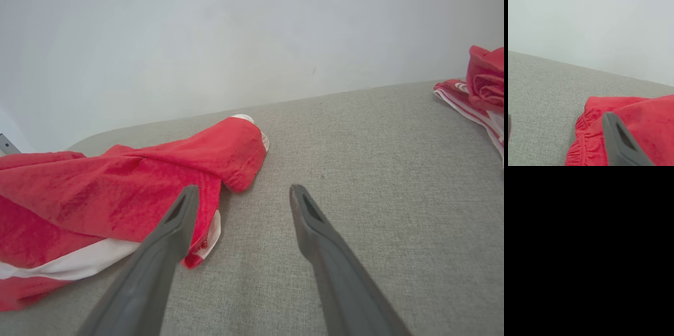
* **sensor-to-spot at <561, 122> distance:** 26.2 centimeters
* **estimated depth of the spot at <613, 16>:** 59.6 centimeters
* **the spot at <653, 58> depth (from camera):** 65.2 centimeters
* **range to the spot at <668, 10>:** 60.5 centimeters
* **depth order the spot at <542, 26> vs the spot at <560, 100> - farther:** the spot at <542, 26>
* **the spot at <568, 10> distance from viewpoint:** 57.9 centimeters
* **Distance (the spot at <561, 122>, the spot at <613, 16>):** 40.2 centimeters
